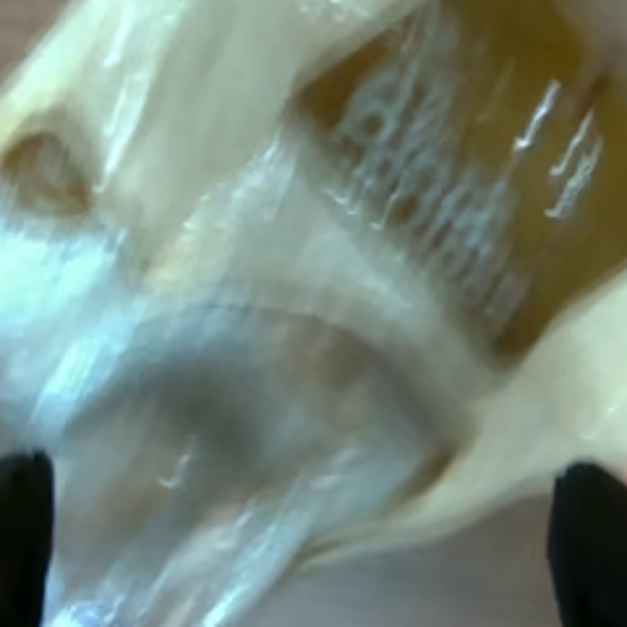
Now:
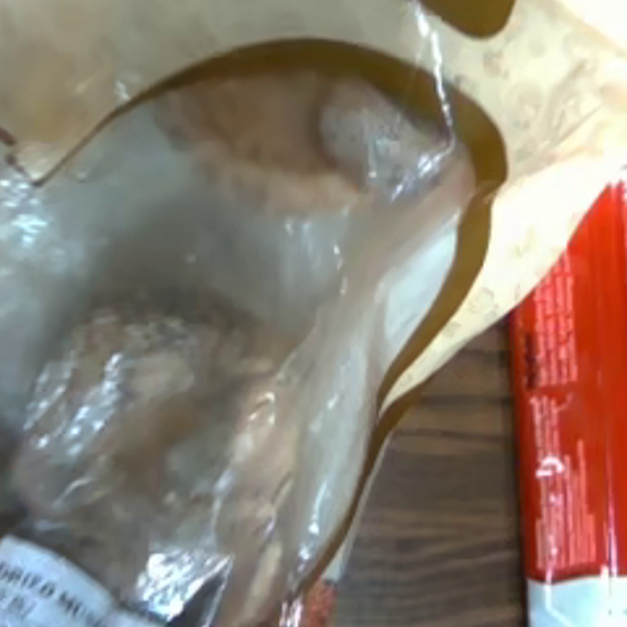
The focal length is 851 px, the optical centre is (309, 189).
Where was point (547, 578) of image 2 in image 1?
hidden
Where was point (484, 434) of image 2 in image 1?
hidden
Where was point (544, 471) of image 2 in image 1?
hidden
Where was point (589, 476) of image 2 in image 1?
out of view
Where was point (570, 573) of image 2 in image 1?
out of view
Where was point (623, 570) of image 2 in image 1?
out of view
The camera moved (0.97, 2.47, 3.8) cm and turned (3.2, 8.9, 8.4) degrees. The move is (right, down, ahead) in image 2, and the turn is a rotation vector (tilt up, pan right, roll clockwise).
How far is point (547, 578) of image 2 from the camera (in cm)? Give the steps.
Same point in image 1: hidden, so can't triangulate
Estimated depth ≈ 16.1 cm
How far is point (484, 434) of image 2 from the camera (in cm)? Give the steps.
Same point in image 1: hidden, so can't triangulate
Estimated depth ≈ 16.6 cm
